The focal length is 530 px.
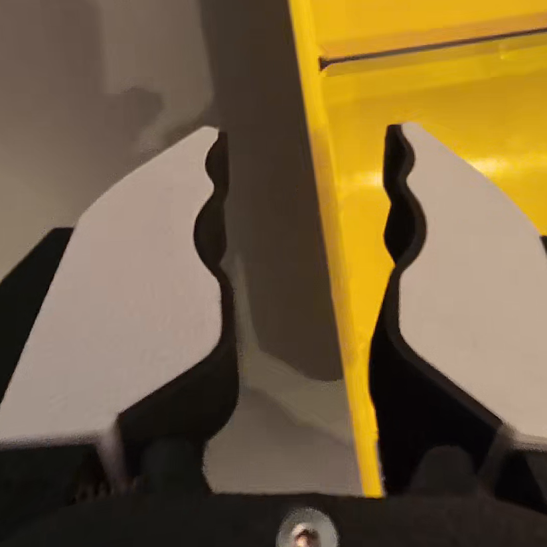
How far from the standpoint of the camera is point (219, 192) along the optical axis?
12.2 centimetres

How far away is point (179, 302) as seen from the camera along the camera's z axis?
0.082 meters

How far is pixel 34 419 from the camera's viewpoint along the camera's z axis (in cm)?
7.0

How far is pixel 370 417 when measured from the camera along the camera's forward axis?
0.174 metres

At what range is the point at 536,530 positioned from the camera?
55 mm

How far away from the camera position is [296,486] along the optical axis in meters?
0.293

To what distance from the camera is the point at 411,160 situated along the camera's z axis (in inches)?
4.22

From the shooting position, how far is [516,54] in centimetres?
22.9
